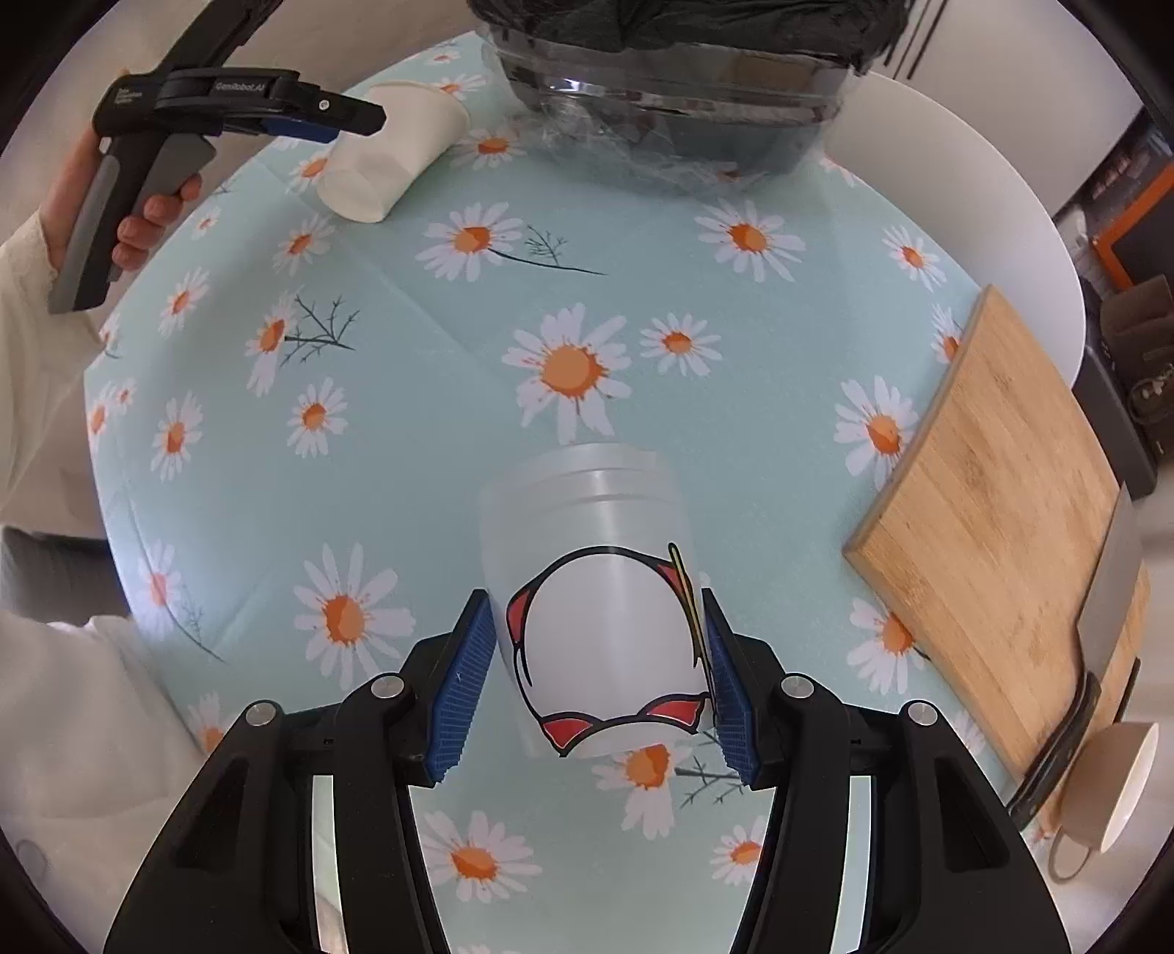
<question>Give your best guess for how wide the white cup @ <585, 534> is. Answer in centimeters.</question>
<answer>4.4 cm</answer>
